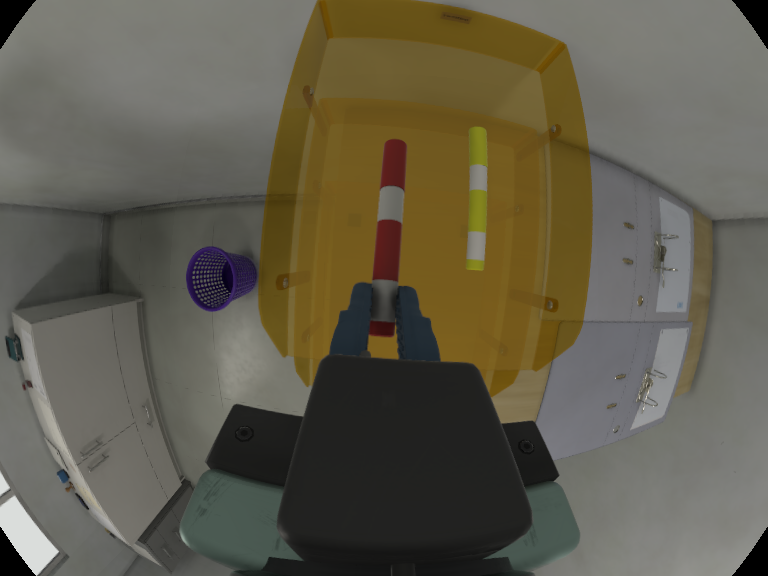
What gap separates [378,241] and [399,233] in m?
0.01

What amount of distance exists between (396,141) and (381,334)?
0.430 ft

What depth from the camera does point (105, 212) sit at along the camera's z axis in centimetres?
104.1

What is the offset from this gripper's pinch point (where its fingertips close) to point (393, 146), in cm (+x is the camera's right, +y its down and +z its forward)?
(0.7, -10.3, 0.3)

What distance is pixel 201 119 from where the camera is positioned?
376 millimetres

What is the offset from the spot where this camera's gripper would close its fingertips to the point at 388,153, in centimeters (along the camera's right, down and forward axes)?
(0.3, -9.8, 0.3)

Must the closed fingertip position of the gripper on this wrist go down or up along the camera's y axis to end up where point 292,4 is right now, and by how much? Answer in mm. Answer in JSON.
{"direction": "up", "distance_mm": 296}

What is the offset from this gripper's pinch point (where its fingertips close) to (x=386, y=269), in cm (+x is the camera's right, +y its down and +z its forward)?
(0.1, -1.6, -0.9)

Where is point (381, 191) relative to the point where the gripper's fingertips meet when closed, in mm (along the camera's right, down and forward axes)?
(-2, -69, 3)

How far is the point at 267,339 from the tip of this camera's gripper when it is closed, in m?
1.21

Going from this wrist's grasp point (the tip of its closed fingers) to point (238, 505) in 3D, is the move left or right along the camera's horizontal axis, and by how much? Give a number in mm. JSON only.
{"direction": "left", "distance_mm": 27}

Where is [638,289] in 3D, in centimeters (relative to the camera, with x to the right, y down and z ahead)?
(58.9, 0.3, 43.5)

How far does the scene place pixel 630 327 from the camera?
1.457 feet

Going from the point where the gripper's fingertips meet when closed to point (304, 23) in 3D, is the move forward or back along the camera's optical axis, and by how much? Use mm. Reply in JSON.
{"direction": "forward", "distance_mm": 23}

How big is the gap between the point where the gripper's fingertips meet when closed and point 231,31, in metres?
0.35

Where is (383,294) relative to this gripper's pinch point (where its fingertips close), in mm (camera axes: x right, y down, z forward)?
(0, -1, -11)

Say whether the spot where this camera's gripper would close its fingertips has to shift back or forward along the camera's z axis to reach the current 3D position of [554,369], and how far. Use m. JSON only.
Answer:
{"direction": "forward", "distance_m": 0.280}

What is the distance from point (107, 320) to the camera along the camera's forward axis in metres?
0.87

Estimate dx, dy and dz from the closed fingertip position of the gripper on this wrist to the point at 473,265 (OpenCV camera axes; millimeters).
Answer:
(77, -25, 57)
